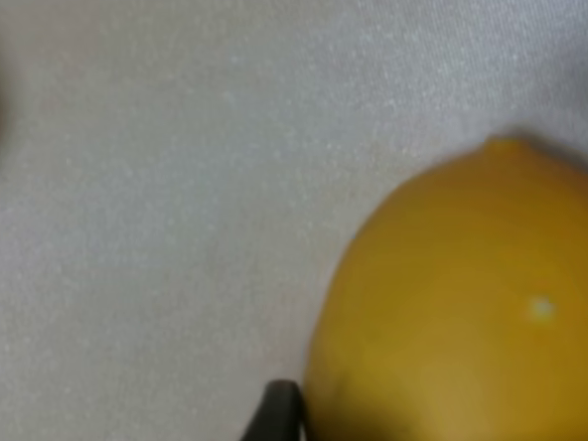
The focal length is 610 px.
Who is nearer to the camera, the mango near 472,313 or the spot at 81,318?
The mango near 472,313
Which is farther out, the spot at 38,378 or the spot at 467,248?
The spot at 38,378
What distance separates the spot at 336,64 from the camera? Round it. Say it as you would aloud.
Fourteen centimetres
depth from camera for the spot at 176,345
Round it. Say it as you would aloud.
Fifteen centimetres
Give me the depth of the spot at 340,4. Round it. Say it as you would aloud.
Fourteen centimetres
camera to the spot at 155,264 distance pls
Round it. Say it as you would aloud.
Fifteen centimetres
